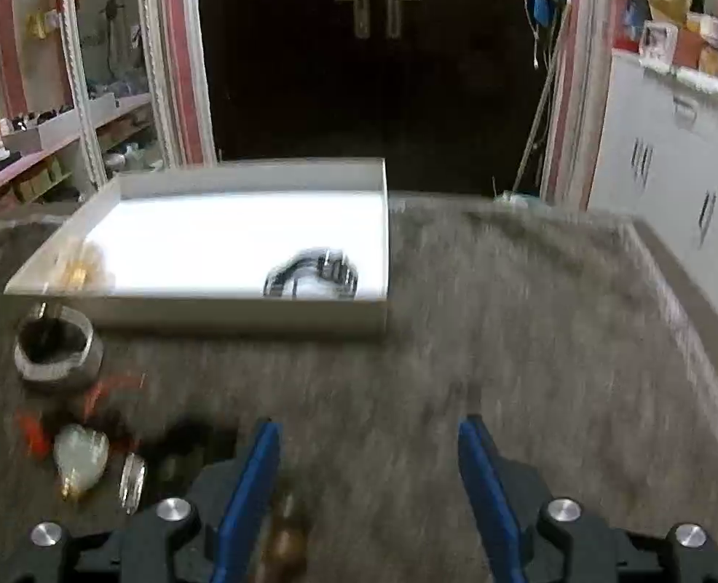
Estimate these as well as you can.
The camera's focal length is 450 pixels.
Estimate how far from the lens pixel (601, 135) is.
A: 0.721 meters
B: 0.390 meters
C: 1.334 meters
C: 1.334 meters
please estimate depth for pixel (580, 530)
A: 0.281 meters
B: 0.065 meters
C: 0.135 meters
B: 0.065 meters
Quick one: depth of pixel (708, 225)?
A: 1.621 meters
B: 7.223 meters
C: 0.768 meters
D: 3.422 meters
C: 0.768 meters
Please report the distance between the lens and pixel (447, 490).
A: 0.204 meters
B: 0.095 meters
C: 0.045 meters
A: 0.204 meters
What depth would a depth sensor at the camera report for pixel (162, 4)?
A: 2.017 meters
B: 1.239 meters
B: 1.239 meters
